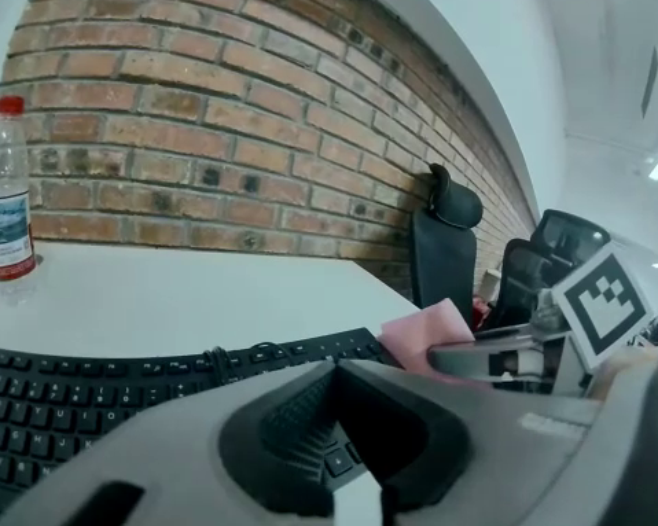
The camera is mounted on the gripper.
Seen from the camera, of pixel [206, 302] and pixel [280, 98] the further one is pixel [280, 98].
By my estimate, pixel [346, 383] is 0.094 m from the camera.
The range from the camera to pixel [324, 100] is 0.384 m.
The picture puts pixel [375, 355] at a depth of 0.204 m.
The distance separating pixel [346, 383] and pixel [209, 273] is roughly 0.305 m.
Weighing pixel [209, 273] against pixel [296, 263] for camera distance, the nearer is pixel [209, 273].
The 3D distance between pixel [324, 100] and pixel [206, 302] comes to 0.456 m.
